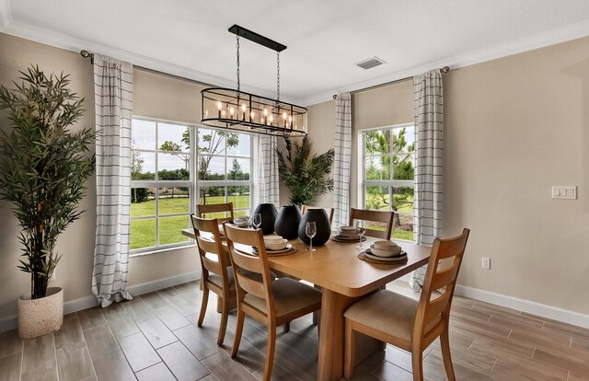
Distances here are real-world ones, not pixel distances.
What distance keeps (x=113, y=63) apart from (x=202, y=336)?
2.74 m

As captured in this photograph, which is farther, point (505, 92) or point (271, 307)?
point (505, 92)

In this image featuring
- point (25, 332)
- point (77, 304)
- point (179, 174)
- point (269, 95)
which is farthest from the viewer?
point (269, 95)

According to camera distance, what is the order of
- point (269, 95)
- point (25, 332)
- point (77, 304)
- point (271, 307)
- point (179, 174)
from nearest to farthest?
1. point (271, 307)
2. point (25, 332)
3. point (77, 304)
4. point (179, 174)
5. point (269, 95)

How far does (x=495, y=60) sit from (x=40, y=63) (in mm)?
4387

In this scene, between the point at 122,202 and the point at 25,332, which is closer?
the point at 25,332

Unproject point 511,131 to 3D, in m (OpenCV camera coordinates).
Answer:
(2.15, -0.59, 2.90)

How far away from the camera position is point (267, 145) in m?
4.41

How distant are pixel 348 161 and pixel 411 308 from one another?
262cm

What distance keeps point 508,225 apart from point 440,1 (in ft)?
7.18

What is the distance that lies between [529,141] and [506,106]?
41 centimetres

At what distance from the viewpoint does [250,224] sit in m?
2.77

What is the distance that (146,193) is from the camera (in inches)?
138

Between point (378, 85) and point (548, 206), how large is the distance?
89.1 inches

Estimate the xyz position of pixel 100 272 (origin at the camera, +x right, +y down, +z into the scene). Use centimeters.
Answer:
(-196, 83, 296)

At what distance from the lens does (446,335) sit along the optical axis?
1.81 m

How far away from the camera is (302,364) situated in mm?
2016

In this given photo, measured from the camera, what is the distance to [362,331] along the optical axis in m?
1.77

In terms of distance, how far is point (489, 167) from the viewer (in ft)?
10.00

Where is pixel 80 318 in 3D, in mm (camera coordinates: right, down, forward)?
(-1985, 1191, 2719)

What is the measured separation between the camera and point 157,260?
11.3 ft

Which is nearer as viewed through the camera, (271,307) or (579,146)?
(271,307)

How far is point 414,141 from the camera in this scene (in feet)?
12.2
